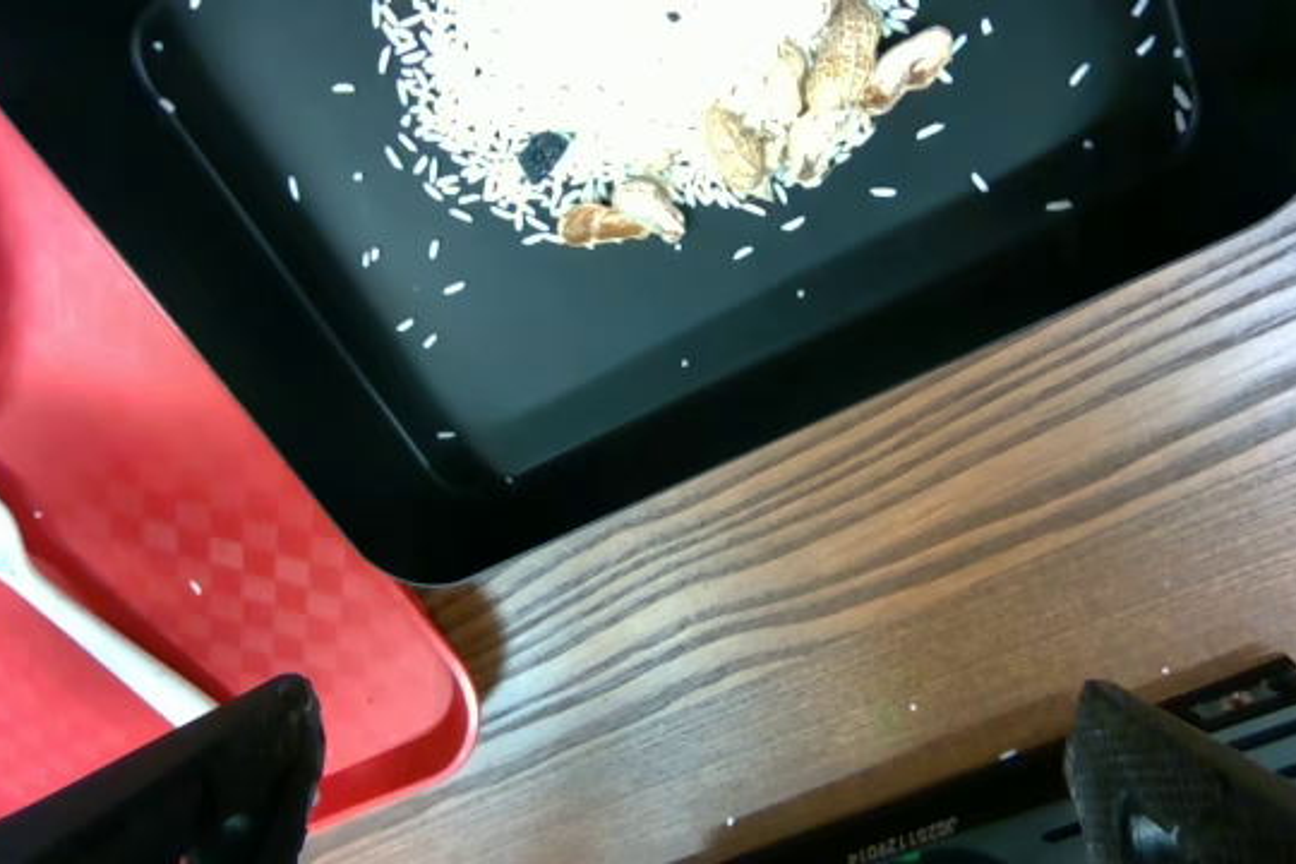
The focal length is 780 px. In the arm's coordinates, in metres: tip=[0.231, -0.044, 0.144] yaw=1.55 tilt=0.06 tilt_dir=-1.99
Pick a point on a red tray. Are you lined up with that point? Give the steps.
Red tray: at (90, 421)
Where the gripper would land: (722, 346)
Error right in the picture ≈ -0.214 m
Error up in the picture ≈ -0.032 m
Picture right, in the arm's axes = (cos(yaw), sin(yaw)) = (cos(1.55), sin(1.55)) = (0.021, 1.000)
Picture up, in the arm's axes = (-sin(yaw), cos(yaw)) = (-1.000, 0.021)
Move = error right · picture right + error up · picture up = -0.214 · (0.021, 1.000) + (-0.032) · (-1.000, 0.021) = (0.028, -0.215) m
Goal = tip + move = (0.231, -0.044) + (0.028, -0.215) = (0.259, -0.259) m
Length of the move = √(0.028² + (-0.215)²) = 0.217 m
Lined up (within 0.02 m)? 0.217 ≥ 0.02, so no
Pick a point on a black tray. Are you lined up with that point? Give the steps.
Black tray: at (634, 358)
Where the gripper would land: (722, 346)
Error right in the picture ≈ -0.026 m
Error up in the picture ≈ -0.005 m
Picture right, in the arm's axes = (cos(yaw), sin(yaw)) = (cos(1.55), sin(1.55)) = (0.021, 1.000)
Picture up, in the arm's axes = (-sin(yaw), cos(yaw)) = (-1.000, 0.021)
Move = error right · picture right + error up · picture up = -0.026 · (0.021, 1.000) + (-0.005) · (-1.000, 0.021) = (0.004, -0.026) m
Goal = tip + move = (0.231, -0.044) + (0.004, -0.026) = (0.235, -0.070) m
Length of the move = √(0.004² + (-0.026)²) = 0.026 m
Lined up (within 0.02 m)? 0.026 ≥ 0.02, so no
